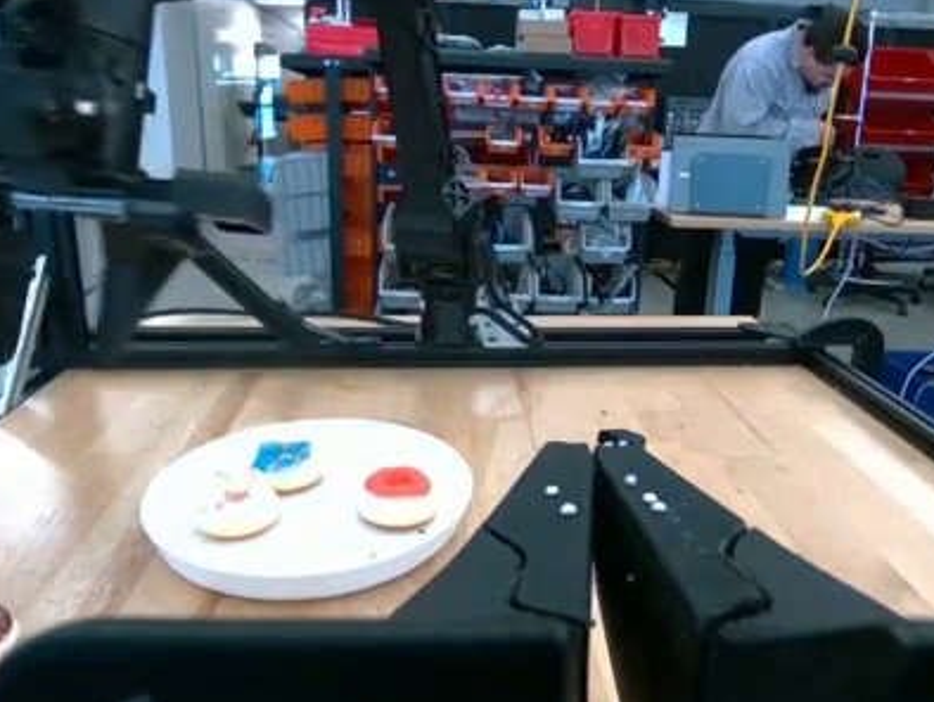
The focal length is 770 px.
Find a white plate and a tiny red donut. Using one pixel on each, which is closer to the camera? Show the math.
White plate: at (323, 558), depth ≈ 41.4 cm
Tiny red donut: at (397, 480), depth ≈ 46.9 cm
Comparison: 41.4 < 46.9
Answer: white plate
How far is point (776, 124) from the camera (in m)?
2.465
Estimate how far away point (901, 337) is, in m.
3.261
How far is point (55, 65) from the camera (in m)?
0.334
